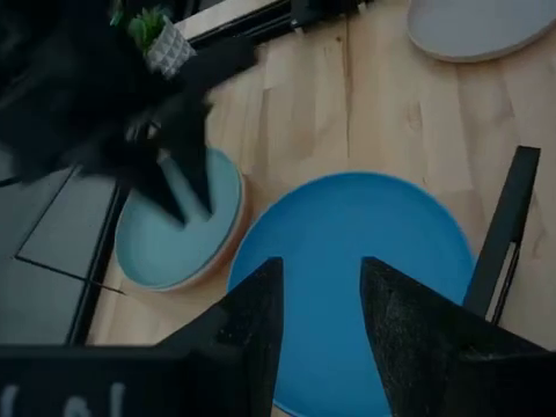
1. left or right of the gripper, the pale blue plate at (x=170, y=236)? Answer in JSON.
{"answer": "left"}
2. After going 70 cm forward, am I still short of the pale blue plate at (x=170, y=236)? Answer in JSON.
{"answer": false}
